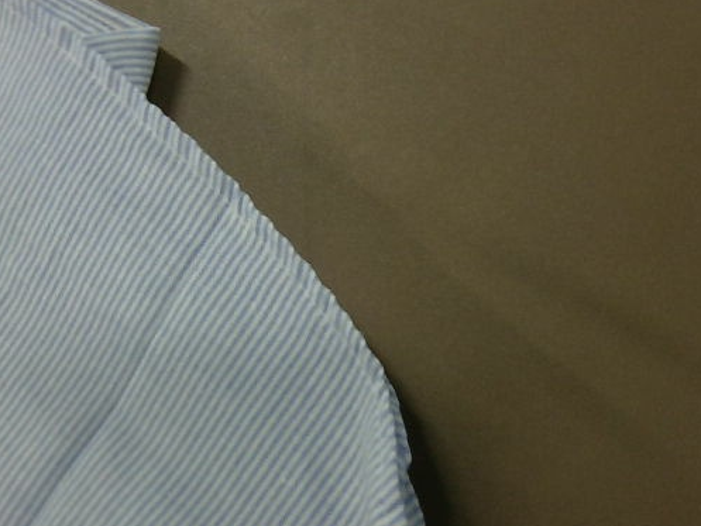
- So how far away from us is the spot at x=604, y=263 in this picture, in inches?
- 6.5 inches
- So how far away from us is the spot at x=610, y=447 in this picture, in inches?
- 6.3 inches
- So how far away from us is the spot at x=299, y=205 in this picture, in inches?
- 7.2 inches
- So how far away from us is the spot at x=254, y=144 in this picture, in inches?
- 7.4 inches
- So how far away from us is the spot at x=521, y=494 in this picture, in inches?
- 6.3 inches
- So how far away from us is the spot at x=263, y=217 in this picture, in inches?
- 7.0 inches
